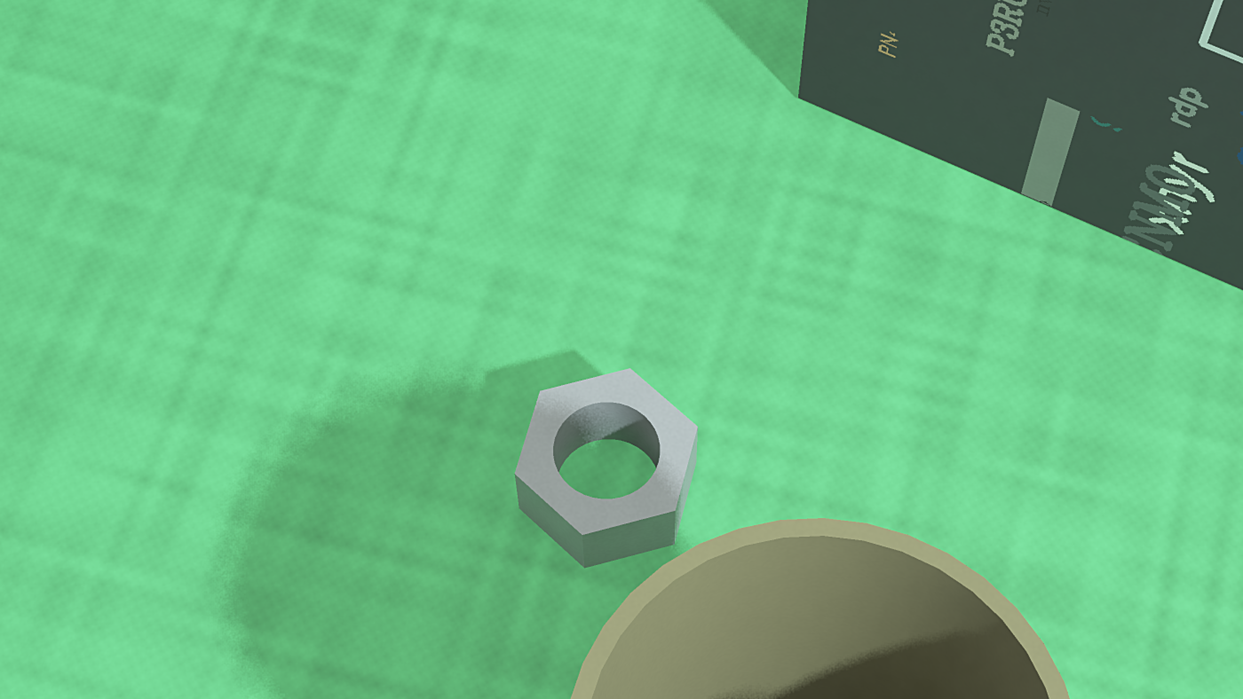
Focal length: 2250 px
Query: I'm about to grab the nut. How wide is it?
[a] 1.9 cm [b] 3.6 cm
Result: b
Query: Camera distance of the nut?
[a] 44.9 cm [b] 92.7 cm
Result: a
